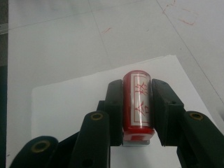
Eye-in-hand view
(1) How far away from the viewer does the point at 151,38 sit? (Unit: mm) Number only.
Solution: 180
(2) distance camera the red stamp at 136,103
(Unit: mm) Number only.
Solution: 90
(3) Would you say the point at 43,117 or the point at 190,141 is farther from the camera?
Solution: point at 43,117
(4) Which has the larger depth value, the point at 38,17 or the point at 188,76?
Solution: point at 38,17
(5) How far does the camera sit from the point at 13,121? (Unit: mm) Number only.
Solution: 145
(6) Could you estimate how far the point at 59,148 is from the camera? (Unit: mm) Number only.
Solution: 62
